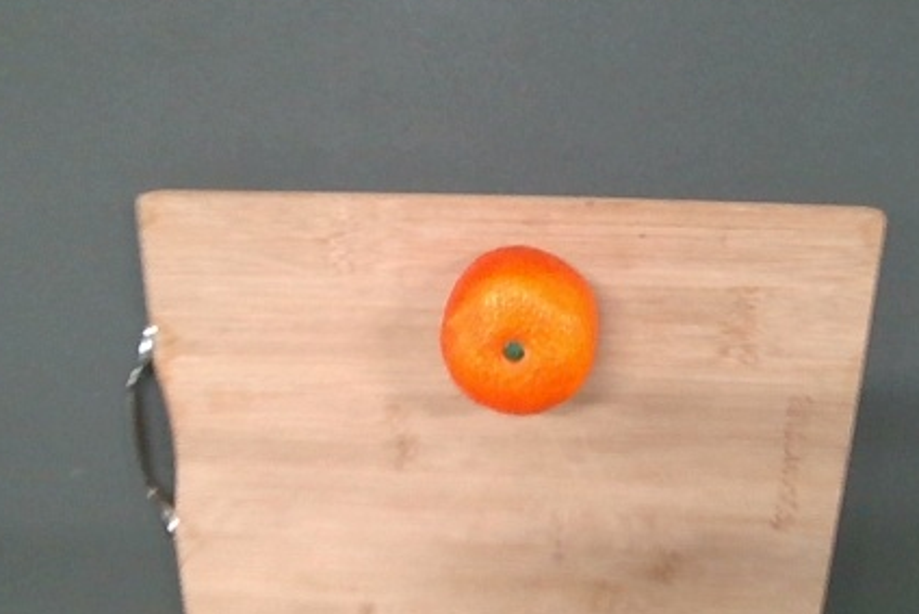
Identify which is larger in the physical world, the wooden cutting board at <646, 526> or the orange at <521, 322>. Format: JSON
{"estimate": "wooden cutting board"}
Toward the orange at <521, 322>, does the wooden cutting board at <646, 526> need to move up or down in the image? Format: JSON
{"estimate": "up"}
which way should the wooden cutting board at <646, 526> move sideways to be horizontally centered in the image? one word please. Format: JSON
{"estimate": "left"}
